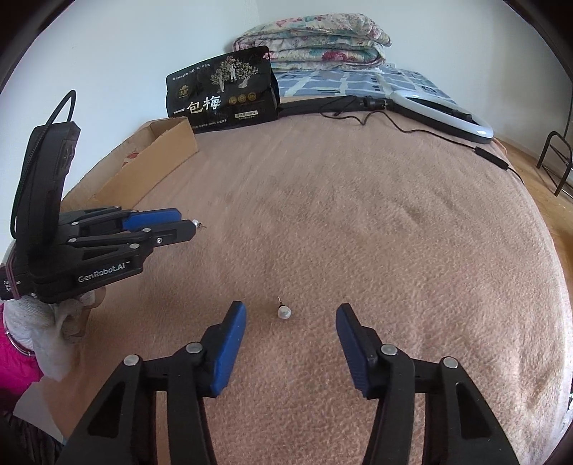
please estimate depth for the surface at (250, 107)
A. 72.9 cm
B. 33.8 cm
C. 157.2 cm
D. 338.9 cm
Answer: B
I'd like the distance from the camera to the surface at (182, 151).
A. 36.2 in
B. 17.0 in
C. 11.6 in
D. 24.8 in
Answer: C
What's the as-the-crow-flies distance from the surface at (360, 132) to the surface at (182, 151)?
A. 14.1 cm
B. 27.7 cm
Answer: B
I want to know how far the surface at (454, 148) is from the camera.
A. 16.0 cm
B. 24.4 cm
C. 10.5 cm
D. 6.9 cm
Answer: B
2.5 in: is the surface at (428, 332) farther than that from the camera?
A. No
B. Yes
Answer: B
